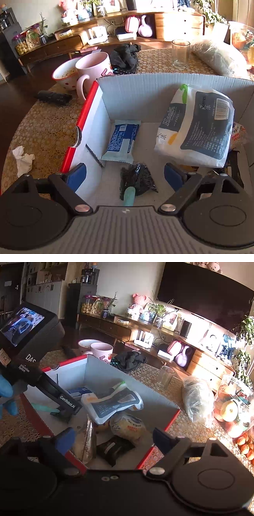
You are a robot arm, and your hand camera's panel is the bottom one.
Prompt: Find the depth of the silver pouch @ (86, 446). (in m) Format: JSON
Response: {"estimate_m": 0.229}

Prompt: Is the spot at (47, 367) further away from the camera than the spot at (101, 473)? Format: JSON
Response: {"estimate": true}

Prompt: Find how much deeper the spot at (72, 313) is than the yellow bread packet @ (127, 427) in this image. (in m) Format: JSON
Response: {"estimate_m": 2.016}

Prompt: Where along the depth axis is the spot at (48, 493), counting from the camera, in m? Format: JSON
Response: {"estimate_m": 0.036}

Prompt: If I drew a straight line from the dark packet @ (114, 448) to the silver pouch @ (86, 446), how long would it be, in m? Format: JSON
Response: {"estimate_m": 0.057}

